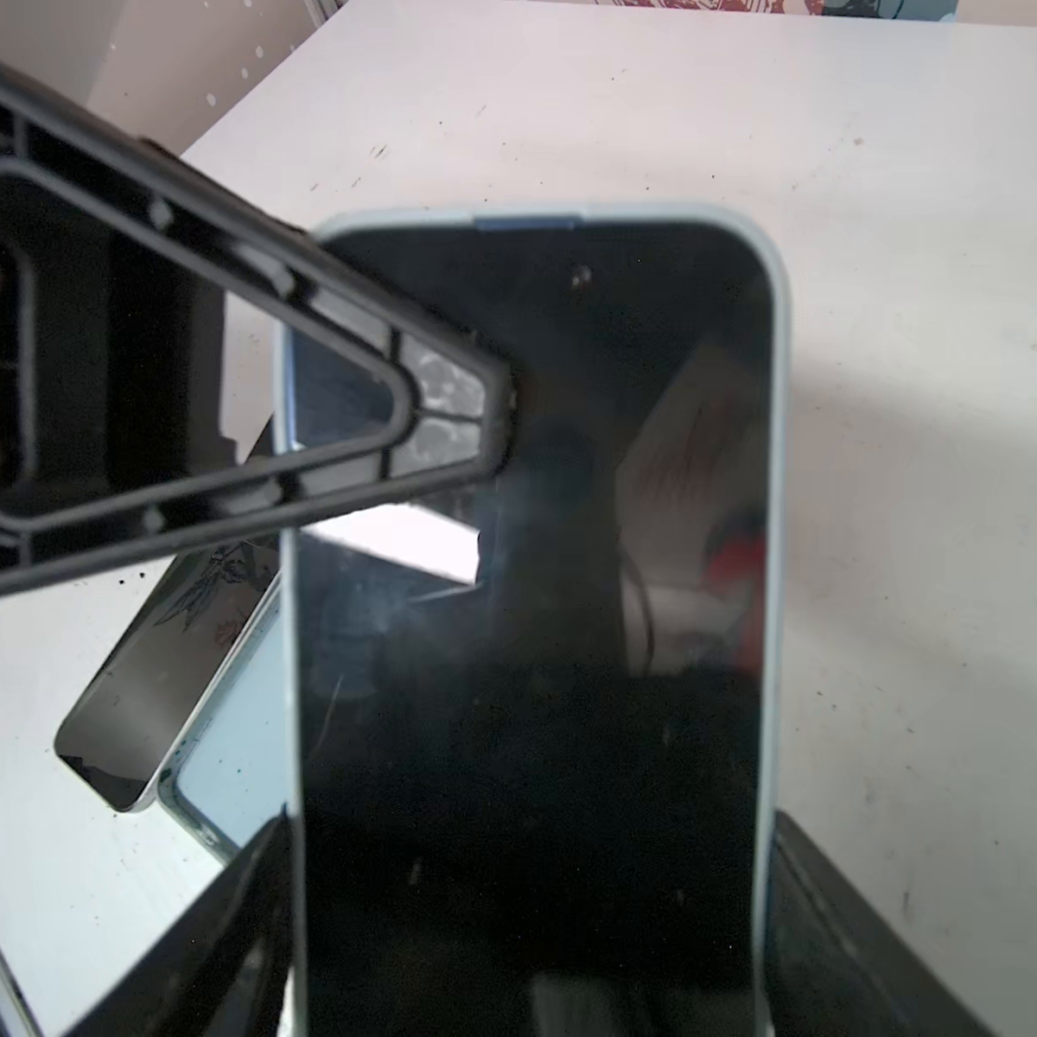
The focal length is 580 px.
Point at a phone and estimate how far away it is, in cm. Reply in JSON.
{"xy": [533, 624], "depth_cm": 8.4}
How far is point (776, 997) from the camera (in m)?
0.08
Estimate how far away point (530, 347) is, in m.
0.08
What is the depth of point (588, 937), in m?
0.08
